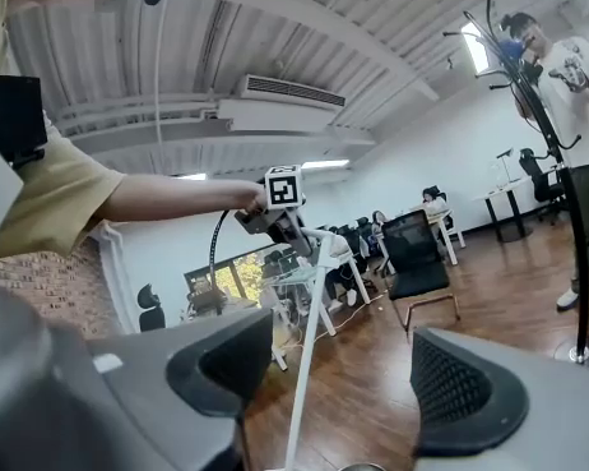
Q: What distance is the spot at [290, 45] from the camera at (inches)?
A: about 56.1 in
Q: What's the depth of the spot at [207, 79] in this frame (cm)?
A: about 158.2 cm
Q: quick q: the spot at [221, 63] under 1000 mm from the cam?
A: no
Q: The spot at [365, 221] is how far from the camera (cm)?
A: about 366.3 cm
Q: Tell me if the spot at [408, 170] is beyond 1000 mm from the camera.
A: yes
